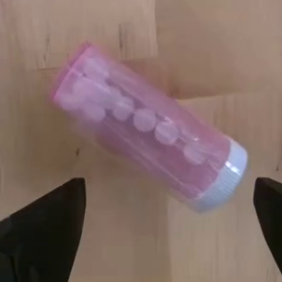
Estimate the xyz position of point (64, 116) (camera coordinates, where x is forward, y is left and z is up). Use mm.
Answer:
(110, 28, 9)

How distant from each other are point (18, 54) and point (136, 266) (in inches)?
3.83

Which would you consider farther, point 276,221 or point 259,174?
point 259,174

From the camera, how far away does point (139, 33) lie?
0.105 meters

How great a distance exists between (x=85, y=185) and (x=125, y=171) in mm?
17

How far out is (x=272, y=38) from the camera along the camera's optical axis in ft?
0.356

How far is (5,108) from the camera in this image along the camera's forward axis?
0.108 metres

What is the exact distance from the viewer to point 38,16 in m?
0.101

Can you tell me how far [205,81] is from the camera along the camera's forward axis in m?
0.111

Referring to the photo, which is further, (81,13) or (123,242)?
(123,242)

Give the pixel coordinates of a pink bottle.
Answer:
(146,126)

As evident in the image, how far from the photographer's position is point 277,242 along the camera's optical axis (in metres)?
0.086

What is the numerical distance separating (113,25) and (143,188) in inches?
2.43

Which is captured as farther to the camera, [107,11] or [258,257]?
[258,257]

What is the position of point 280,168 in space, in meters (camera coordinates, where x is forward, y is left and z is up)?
(0.122, -0.057, -0.011)

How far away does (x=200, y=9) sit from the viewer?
0.104 metres

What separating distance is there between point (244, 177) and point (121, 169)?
0.050 m

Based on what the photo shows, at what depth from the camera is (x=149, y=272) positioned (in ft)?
0.427
